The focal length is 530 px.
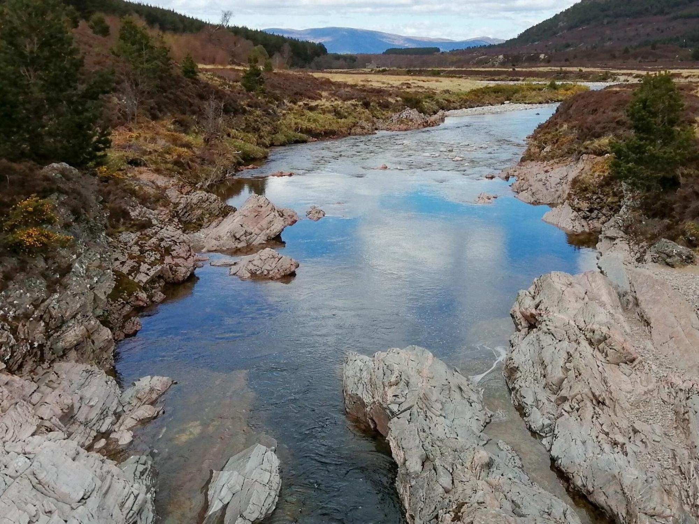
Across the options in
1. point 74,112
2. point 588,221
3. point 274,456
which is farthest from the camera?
point 588,221

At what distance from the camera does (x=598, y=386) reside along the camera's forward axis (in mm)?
17562

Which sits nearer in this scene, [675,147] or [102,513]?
[102,513]

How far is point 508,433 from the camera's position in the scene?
17.8 m

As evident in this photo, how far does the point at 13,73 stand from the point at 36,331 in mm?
16181

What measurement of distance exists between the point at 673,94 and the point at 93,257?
110ft

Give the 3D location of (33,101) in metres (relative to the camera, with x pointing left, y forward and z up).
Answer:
(16.90, 28.27, 8.62)

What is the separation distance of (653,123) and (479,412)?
75.5ft

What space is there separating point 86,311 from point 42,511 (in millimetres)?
10909

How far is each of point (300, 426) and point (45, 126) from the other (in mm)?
21952

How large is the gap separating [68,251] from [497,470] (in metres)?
19.1

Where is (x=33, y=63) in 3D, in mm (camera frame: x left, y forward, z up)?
(17834, 29766, 11207)

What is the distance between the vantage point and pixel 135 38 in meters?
62.4

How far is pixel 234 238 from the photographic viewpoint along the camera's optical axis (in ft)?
119

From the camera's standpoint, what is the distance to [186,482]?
52.1 feet

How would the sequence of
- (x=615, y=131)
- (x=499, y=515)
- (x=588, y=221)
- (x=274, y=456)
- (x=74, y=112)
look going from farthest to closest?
(x=615, y=131) → (x=588, y=221) → (x=74, y=112) → (x=274, y=456) → (x=499, y=515)

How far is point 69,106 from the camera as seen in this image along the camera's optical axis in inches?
1183

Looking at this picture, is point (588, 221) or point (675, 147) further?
point (588, 221)

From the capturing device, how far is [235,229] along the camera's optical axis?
1442 inches

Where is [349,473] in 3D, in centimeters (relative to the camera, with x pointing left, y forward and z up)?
(1, 1638, -656)

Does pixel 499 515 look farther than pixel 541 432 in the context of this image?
No

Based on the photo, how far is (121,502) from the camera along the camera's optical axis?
13.7 metres

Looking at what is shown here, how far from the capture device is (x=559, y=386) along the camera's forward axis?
18.5m
